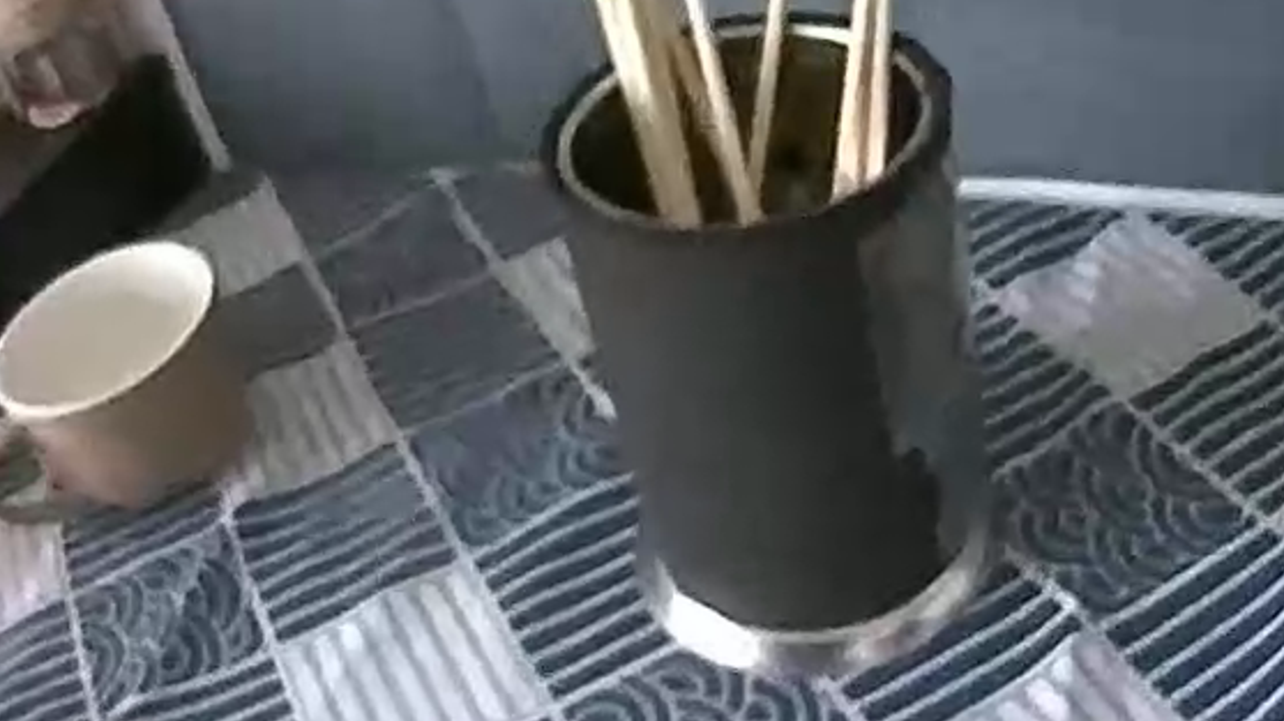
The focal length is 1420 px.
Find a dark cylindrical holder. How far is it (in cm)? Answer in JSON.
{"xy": [780, 367], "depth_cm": 35.3}
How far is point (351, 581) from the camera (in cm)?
48.7
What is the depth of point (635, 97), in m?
0.392
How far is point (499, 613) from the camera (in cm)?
46.4
